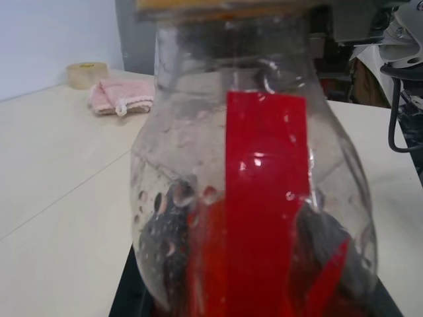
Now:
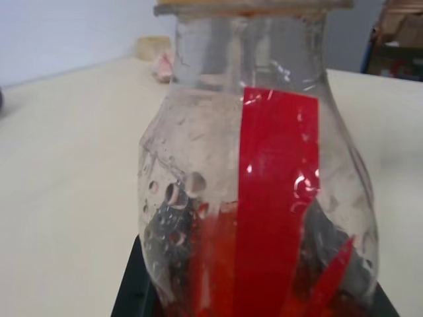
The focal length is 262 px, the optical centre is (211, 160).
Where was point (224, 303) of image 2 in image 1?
on the gripper
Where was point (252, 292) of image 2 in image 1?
on the gripper
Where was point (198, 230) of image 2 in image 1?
on the gripper
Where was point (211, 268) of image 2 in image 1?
on the gripper
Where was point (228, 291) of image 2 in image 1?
on the gripper
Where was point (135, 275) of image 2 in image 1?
on the gripper
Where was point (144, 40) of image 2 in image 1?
[76, 68]
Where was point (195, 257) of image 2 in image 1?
on the gripper
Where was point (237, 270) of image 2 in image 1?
on the gripper
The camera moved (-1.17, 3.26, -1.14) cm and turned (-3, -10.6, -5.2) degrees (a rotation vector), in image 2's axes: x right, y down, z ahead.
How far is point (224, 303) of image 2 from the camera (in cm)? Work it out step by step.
Match in image 1: it moves with the camera, so can't triangulate
Depth by eye ≈ 5.3 cm
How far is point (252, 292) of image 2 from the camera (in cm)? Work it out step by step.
Match in image 1: it moves with the camera, so can't triangulate
Depth by eye ≈ 5.3 cm
